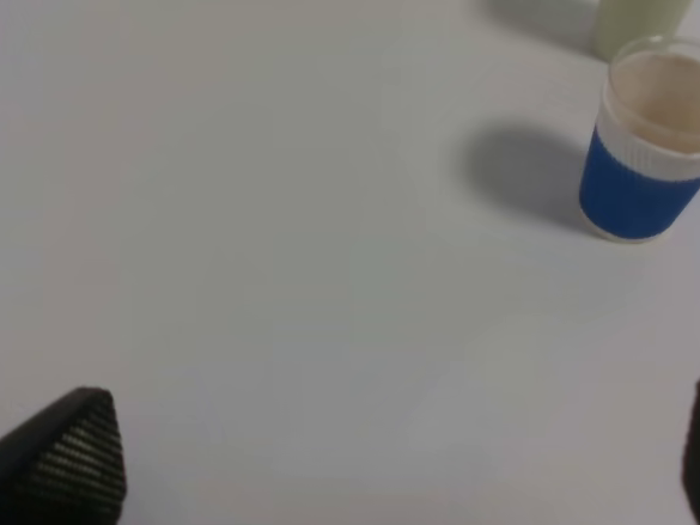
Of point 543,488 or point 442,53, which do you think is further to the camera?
point 442,53

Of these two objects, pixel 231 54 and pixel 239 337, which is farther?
pixel 231 54

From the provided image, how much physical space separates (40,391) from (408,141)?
255 mm

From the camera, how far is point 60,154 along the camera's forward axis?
17.87 inches

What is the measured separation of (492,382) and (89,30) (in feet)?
1.222

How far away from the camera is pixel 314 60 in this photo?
50.1 centimetres

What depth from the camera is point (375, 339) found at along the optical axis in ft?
1.246

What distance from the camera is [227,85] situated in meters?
0.487

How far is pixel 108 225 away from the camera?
423mm

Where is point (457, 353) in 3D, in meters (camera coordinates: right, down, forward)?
(0.056, 0.047, 0.375)

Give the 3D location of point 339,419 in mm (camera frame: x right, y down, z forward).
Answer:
(-5, 77, 356)

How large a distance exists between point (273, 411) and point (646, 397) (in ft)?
0.606

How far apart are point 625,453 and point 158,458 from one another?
22.1 centimetres

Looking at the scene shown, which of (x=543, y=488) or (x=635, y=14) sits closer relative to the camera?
(x=543, y=488)

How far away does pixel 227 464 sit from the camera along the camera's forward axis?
34.4 centimetres

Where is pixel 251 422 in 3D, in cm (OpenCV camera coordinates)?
(-4.8, 7.9, 35.6)

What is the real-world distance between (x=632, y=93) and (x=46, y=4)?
1.357 ft

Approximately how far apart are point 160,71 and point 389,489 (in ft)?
1.044

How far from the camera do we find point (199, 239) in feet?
1.367

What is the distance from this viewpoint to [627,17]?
0.465 meters

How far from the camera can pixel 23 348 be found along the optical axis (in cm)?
38.0
